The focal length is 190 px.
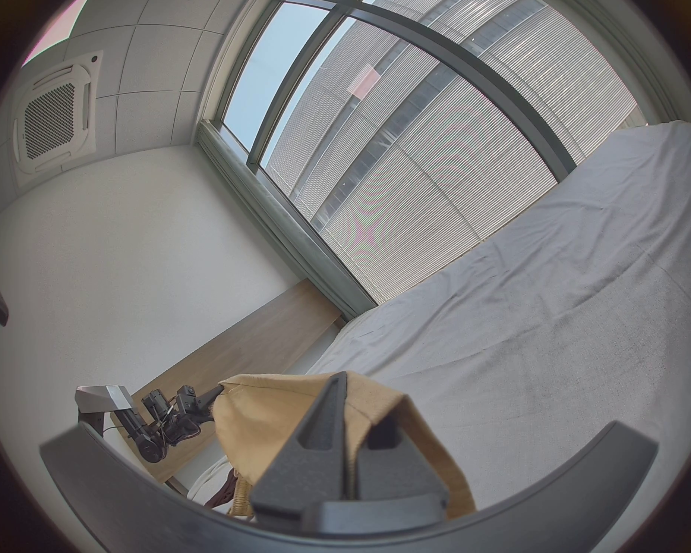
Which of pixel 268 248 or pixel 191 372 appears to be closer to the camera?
pixel 191 372

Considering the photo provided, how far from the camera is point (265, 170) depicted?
1.526 metres

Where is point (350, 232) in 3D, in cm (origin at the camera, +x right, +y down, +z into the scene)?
(3.7, -30.0, 131.2)

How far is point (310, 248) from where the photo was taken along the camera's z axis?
132.4 cm

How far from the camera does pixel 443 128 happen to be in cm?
77.6

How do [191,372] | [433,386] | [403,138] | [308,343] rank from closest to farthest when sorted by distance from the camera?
[433,386], [191,372], [403,138], [308,343]

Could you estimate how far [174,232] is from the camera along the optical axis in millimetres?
1083

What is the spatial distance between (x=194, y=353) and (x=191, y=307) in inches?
11.22

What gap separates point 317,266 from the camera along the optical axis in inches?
52.74

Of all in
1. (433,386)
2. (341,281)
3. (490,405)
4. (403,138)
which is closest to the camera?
(490,405)

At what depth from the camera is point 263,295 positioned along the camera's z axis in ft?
4.178

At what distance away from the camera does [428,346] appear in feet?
1.503

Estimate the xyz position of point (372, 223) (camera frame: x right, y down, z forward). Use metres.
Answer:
(0.172, -0.335, 1.201)

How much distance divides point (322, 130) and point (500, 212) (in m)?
1.207

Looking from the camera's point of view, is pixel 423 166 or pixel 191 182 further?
pixel 191 182

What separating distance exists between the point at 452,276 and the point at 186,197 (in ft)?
6.470

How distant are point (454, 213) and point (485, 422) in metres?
0.994

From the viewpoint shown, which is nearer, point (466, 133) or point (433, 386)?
point (433, 386)

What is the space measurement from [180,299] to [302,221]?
0.993 meters

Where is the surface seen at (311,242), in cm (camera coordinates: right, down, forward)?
(-23.7, -23.7, 133.4)

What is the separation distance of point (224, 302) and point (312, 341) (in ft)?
2.001

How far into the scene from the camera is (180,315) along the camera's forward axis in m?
0.878

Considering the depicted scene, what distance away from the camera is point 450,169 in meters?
0.846
